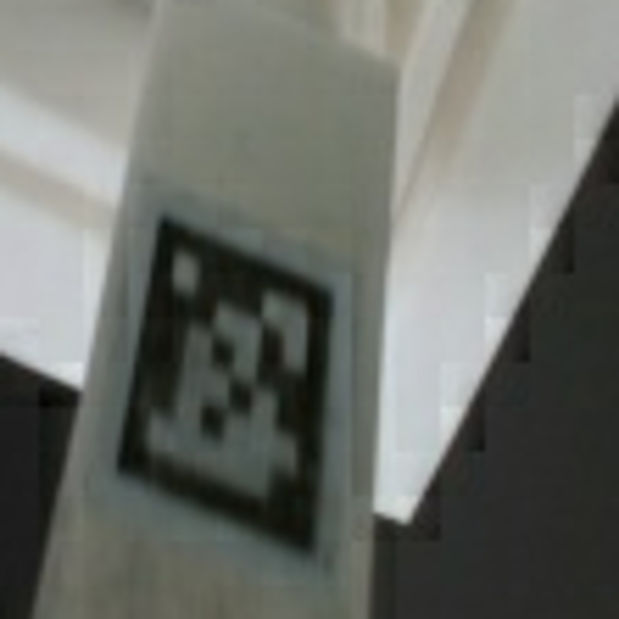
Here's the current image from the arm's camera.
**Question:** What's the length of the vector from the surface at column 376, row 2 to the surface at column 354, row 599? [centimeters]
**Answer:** 5.9

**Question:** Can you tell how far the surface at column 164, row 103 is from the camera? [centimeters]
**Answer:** 9.9

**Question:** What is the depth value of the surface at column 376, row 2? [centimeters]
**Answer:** 12.7

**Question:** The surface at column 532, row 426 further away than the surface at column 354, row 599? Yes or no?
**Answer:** yes

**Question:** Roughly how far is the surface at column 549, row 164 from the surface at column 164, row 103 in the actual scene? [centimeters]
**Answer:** 7.2

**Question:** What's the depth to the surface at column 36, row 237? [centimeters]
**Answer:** 13.9

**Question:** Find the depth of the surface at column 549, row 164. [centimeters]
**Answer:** 14.6

